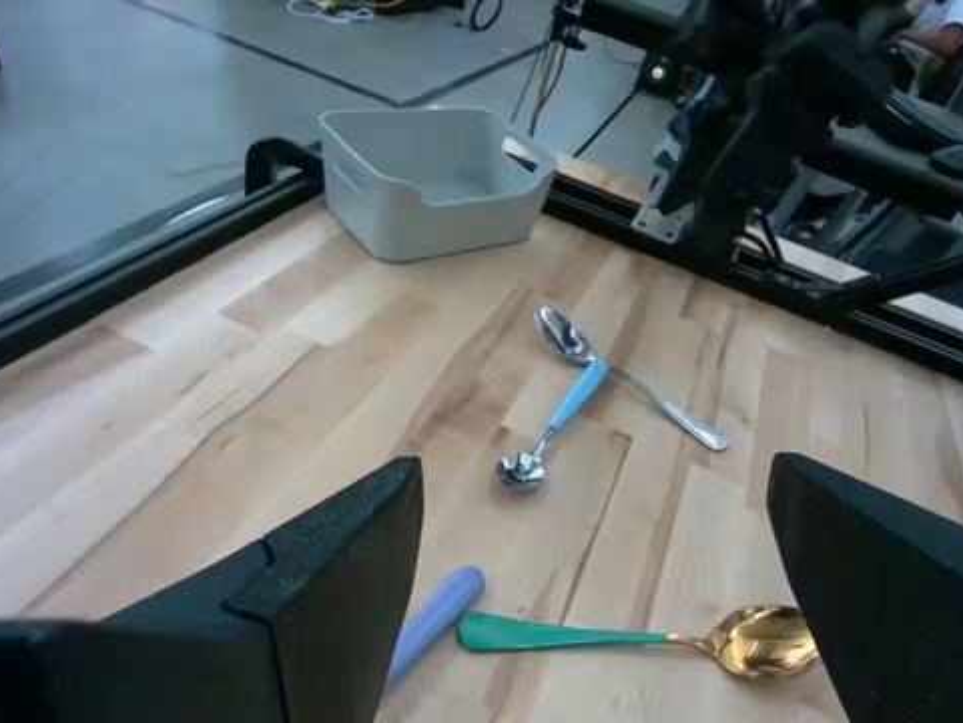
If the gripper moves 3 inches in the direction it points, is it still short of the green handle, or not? yes
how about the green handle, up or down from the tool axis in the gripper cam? down
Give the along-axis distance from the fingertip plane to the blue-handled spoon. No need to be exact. 10 inches
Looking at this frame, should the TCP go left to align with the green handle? yes
